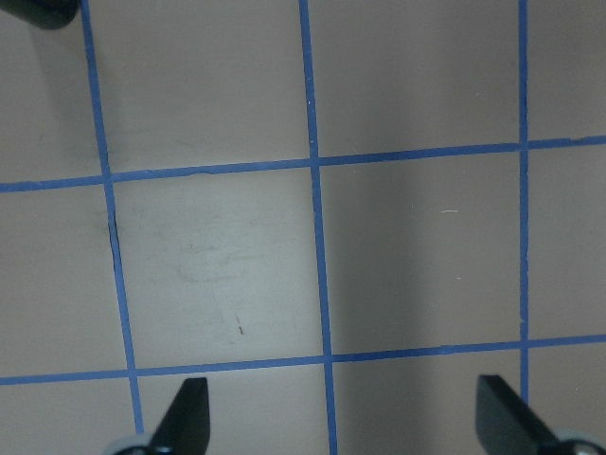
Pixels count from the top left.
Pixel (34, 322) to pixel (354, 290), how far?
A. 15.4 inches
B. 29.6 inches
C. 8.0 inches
A
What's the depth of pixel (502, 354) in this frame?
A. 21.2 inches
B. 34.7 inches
A
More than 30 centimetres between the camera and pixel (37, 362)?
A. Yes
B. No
A
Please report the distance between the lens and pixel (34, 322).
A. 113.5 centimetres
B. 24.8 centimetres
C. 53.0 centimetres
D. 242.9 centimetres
C
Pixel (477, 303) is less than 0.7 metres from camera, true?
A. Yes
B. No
A
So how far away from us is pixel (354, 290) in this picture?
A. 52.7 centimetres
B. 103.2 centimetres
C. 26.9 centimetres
A
